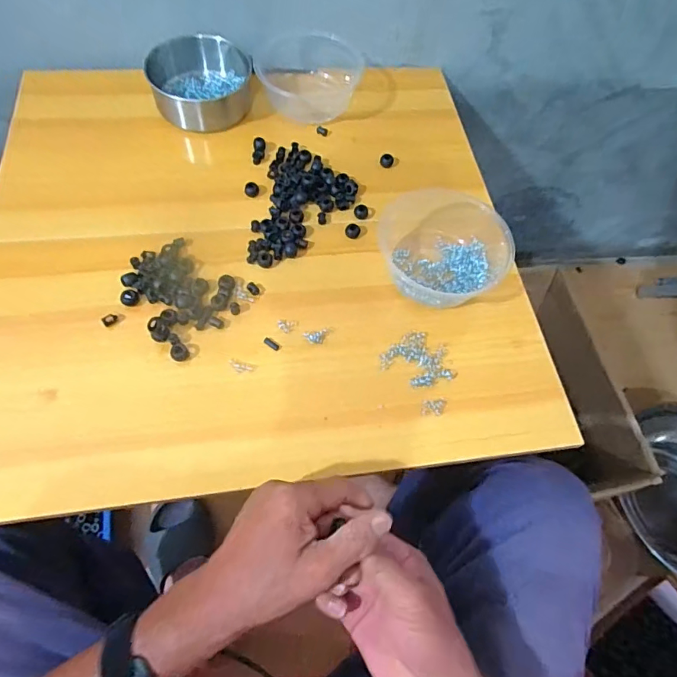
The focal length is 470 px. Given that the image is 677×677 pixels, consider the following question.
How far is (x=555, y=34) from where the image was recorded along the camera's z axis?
0.655 m

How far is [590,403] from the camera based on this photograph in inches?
33.53

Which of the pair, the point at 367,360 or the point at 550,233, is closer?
the point at 367,360

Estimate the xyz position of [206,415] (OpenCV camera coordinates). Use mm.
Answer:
(-123, 71, 434)

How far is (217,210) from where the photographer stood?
66.3 cm

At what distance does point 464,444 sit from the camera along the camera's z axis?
1.453 feet

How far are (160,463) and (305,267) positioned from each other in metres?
0.246

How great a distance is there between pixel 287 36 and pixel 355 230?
1.055 ft

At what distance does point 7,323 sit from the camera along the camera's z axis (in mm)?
436

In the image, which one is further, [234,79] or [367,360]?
[234,79]

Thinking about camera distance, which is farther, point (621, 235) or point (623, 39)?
point (621, 235)

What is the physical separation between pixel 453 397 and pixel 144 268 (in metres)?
0.341

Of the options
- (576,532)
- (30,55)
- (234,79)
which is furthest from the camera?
(30,55)

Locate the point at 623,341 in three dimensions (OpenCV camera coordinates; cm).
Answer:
(65.8, 0.6, 108.1)

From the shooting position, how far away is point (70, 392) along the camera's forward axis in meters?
0.430

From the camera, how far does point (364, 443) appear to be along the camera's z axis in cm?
43.9

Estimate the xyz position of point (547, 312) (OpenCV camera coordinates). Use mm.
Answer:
(410, -51, 920)

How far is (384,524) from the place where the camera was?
0.321 meters

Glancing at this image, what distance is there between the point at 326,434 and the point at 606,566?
76.7cm

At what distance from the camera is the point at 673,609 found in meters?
0.758

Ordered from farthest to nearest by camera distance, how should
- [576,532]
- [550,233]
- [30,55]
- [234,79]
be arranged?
[550,233], [30,55], [234,79], [576,532]

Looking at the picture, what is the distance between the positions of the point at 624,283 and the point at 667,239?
14.3 centimetres

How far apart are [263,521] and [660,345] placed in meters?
1.072
